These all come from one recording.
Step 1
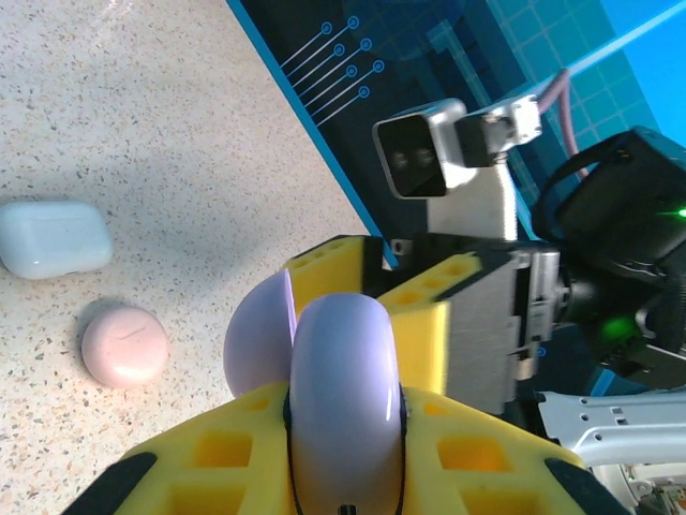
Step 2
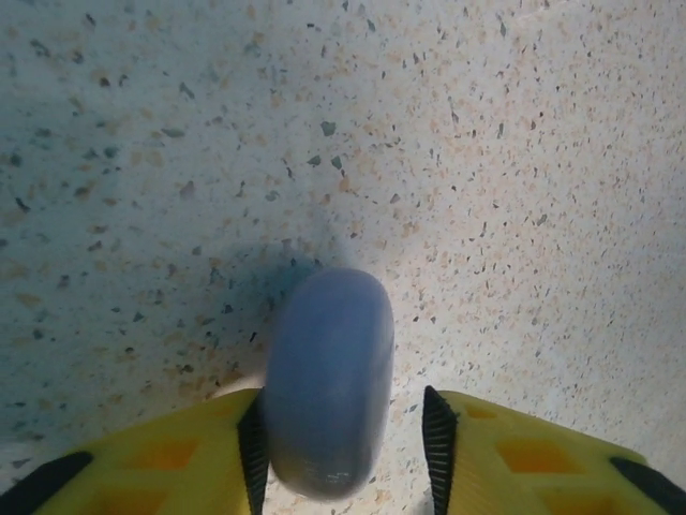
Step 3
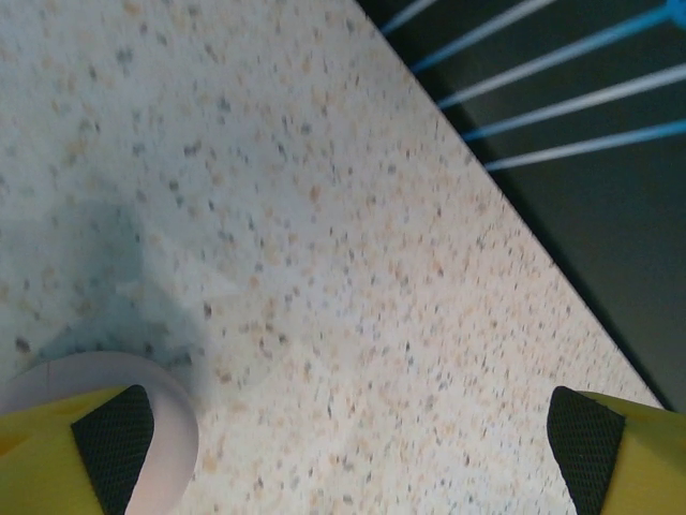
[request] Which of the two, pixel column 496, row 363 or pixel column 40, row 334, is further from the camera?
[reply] pixel column 496, row 363
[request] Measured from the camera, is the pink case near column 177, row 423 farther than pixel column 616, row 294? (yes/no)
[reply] no
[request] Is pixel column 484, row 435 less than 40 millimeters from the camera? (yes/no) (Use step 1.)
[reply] no
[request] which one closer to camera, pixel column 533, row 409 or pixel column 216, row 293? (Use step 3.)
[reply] pixel column 216, row 293
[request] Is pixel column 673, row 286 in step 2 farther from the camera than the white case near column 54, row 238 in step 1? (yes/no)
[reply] yes
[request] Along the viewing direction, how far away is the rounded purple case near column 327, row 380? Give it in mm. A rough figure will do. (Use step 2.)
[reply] about 78 millimeters
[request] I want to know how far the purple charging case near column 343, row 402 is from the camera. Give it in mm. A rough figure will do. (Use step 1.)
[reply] about 68 millimeters
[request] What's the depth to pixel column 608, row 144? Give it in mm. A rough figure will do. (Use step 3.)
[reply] about 145 millimeters
